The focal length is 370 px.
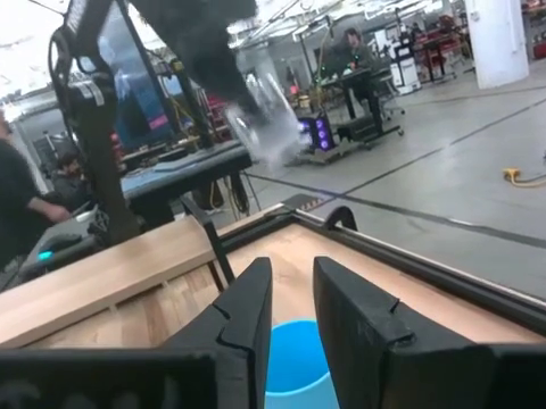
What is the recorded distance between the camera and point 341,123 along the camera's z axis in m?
4.714

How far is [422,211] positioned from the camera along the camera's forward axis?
2658 millimetres

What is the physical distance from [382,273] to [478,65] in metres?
5.555

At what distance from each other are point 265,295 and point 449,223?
2.571m

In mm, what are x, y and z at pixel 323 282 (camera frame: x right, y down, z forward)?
(12, 19, 93)

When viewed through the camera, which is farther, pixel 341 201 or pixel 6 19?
pixel 6 19

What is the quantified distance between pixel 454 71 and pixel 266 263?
258.85 inches

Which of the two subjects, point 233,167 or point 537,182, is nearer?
point 233,167

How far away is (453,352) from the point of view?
0.044 meters

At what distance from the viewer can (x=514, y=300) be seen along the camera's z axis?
1.267 feet

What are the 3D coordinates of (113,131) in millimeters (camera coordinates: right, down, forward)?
(-269, -123, 606)

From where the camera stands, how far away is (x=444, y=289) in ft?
1.496

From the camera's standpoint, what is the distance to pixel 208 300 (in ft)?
2.027

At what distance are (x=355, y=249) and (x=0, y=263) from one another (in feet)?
13.965

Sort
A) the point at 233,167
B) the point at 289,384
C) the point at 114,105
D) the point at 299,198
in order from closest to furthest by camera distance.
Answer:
the point at 289,384 → the point at 114,105 → the point at 233,167 → the point at 299,198

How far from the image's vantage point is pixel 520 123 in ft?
12.224

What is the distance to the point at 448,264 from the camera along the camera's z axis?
1.993 metres

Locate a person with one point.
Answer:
(10,181)

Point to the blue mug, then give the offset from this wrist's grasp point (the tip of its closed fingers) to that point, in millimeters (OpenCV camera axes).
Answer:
(296, 355), offset (15, 117, 224)
